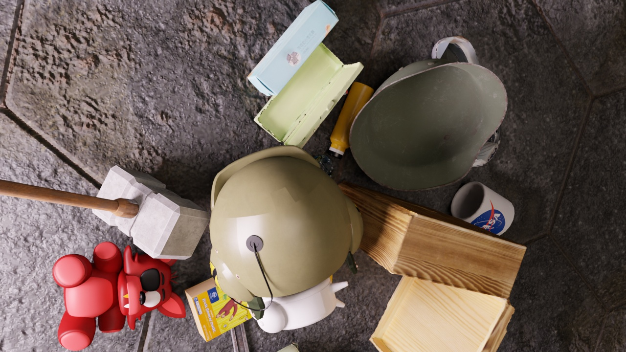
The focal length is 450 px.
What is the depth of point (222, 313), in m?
0.792
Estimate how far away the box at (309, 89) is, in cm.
77.9
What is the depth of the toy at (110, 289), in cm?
73.8
